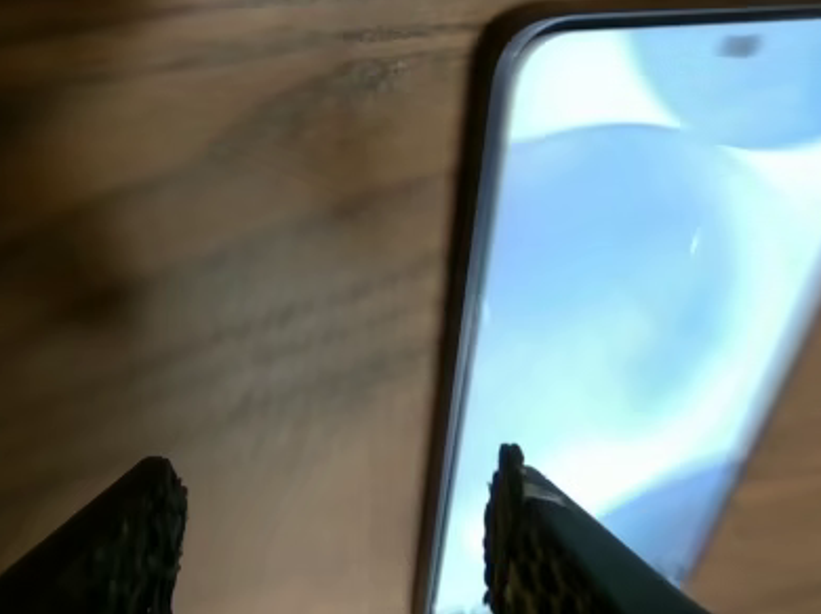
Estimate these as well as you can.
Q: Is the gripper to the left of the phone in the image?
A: yes
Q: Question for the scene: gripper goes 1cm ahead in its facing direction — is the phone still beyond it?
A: yes
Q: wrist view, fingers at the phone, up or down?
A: up
